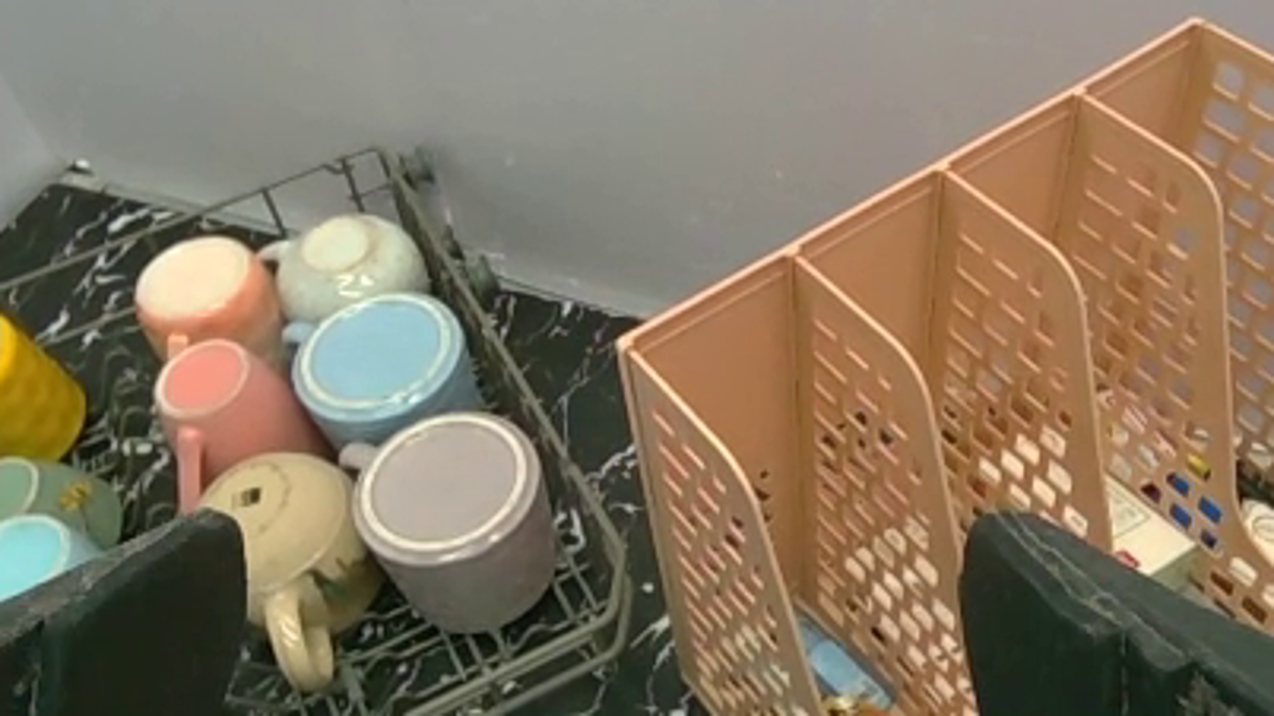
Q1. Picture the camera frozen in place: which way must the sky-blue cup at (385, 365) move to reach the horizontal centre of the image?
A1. right

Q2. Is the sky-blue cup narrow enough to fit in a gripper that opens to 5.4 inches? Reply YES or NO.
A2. YES

